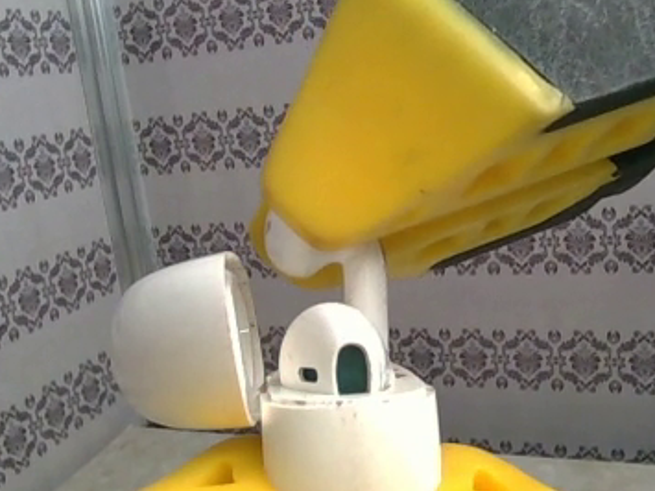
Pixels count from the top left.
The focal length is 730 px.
Point (386, 255) and the white charging case at (345, 471) sit about 47 mm from each other.
When point (130, 148) and the white charging case at (345, 471) are compared by distance to the camera, the closer is the white charging case at (345, 471).
Going straight from point (353, 287) to point (535, 52) covers 40 mm.
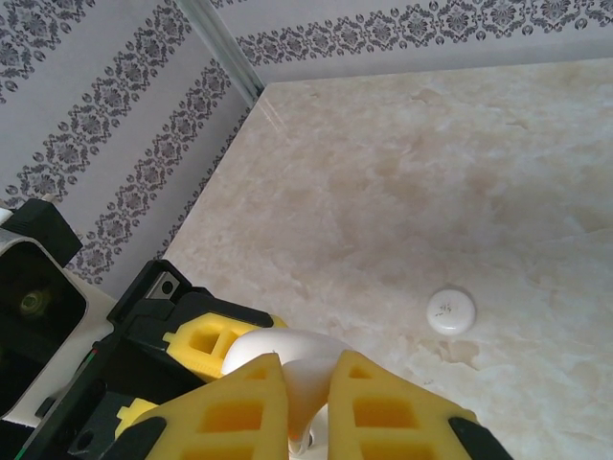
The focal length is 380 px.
The flat round white disc at (450, 310) and point (305, 84) sit about 548 mm from each other.
When point (83, 257) and the flat round white disc at (450, 310) are compared by distance to the camera, the closer is the flat round white disc at (450, 310).
Going straight from point (441, 128) to point (453, 344) covers 312 mm.
